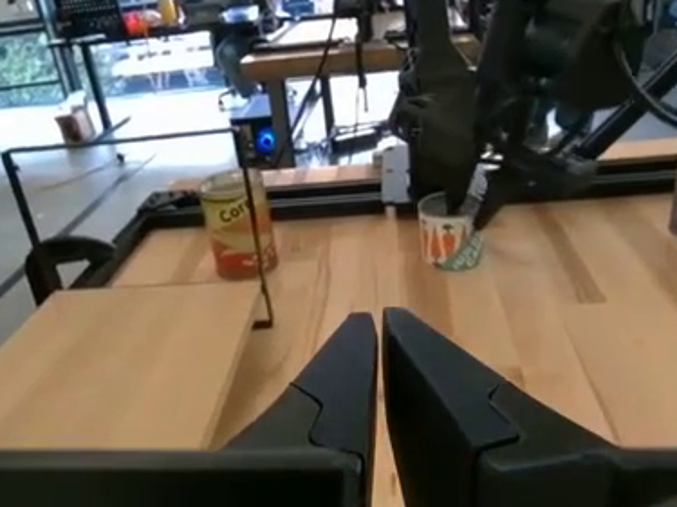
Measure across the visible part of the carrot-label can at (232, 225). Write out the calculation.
Physical size ≈ 6.3 cm
Edge pixels: (208, 230), (270, 218)
Apparent size = √((270 − 208)² + (230 − 218)²) = 63 px
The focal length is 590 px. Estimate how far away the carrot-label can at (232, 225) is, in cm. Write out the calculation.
Depth = focal length × physical size / apparent size = 590 × 6.3 / 63 = 59.0 cm
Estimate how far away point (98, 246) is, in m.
0.642
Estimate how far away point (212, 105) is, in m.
3.789
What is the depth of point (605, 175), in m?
0.686
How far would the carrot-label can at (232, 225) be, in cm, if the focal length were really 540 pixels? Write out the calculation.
Depth = focal length × physical size / apparent size = 540 × 6.3 / 63 = 54.0 cm
